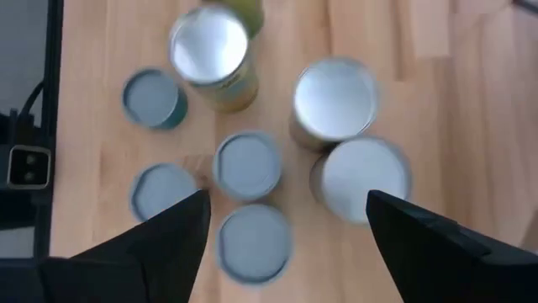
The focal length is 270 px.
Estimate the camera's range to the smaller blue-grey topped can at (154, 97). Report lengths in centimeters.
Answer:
29.6 cm.
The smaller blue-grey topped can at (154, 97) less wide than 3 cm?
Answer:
No.
